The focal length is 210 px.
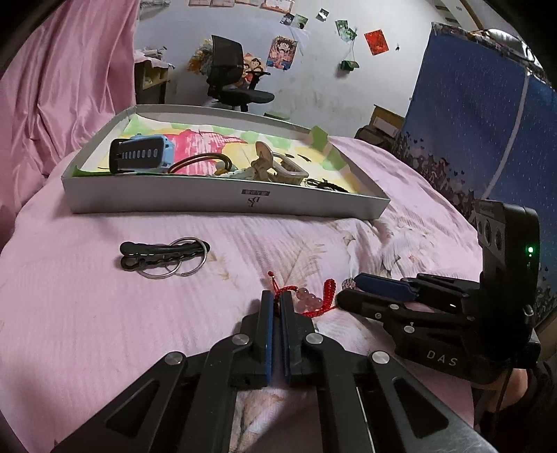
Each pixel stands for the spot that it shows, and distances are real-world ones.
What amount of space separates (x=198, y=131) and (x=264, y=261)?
0.27 metres

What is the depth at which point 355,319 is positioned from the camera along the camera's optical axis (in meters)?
0.13

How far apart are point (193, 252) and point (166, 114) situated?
302 millimetres

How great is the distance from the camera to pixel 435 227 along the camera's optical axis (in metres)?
0.33

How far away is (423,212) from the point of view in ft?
1.14

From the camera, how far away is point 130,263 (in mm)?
103

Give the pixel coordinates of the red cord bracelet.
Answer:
(315,301)

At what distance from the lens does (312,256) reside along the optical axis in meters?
0.15

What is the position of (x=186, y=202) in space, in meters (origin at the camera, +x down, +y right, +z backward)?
(-0.031, -0.068, -0.152)

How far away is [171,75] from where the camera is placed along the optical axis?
130.7 cm

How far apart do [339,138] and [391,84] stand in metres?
2.57

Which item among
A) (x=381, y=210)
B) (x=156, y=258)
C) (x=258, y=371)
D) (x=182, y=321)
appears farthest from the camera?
(x=381, y=210)

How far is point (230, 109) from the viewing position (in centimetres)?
166.6

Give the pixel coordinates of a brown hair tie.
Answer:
[200,158]

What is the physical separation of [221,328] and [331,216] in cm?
16.8

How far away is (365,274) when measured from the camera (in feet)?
0.54

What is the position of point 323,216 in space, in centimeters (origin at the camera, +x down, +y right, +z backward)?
(-2.7, 4.9, -21.4)

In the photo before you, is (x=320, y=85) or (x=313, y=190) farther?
(x=320, y=85)

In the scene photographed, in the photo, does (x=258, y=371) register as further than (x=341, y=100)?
No
